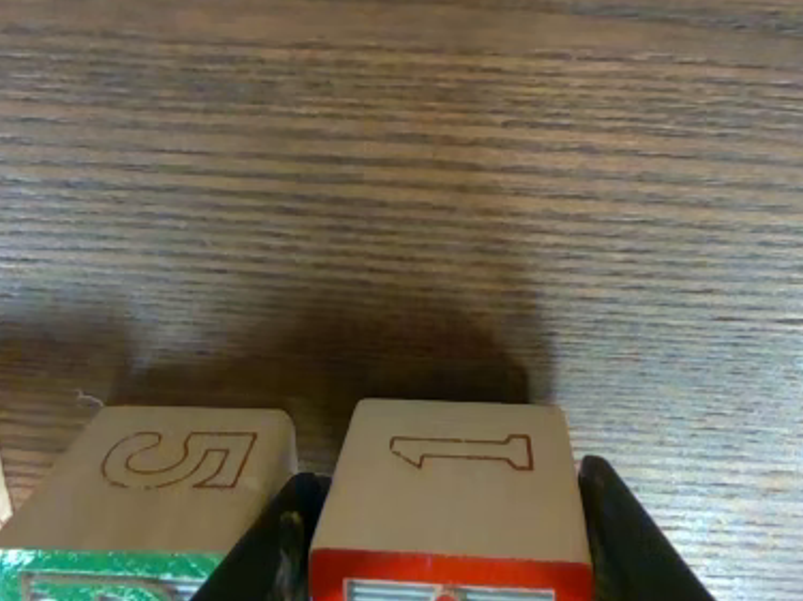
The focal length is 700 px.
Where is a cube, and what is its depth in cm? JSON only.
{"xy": [168, 475], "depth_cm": 9.3}
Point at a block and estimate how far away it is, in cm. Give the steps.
Location: (448, 555)
Opposite edges: (320, 524), (583, 524)
Size in pixels = 583 - 320 = 263 px
Real size ~ 3.0 cm
Depth = focal length * real size / size in pixels = 700 * 3.0 / 263 = 8.0 cm
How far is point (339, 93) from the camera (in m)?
0.091
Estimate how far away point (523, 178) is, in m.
0.095
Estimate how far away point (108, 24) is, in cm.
8.9
